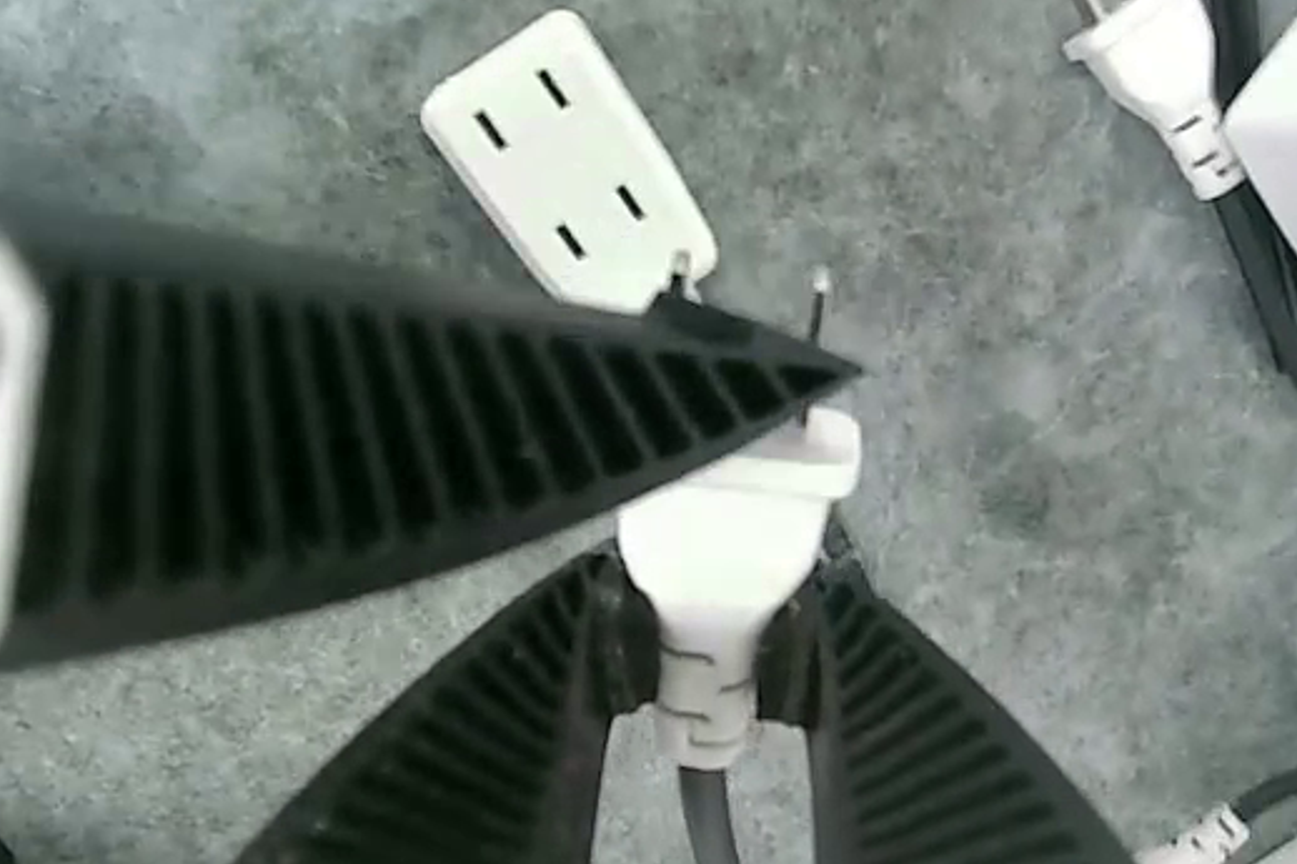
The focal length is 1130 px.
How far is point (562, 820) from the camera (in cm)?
9.5
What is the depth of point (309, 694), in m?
0.23
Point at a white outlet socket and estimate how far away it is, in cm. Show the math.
Pixel: (567, 164)
Edge pixels: (499, 228), (652, 129)
Apparent size = √((652 − 499)² + (228 − 129)²) = 182 px
Actual size ≈ 3.0 cm
Distance from the camera = focal length × actual size / apparent size = 1130 × 3.0 / 182 = 18.6 cm
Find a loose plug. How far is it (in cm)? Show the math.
Pixel: (1158, 36)
Edge pixels: (1087, 68), (1212, 44)
Apparent size = √((1212 − 1087)² + (68 − 44)²) = 127 px
Actual size ≈ 2.2 cm
Distance from the camera = focal length × actual size / apparent size = 1130 × 2.2 / 127 = 19.6 cm
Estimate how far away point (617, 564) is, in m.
0.13
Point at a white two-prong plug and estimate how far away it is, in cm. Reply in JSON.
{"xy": [709, 564], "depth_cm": 12.2}
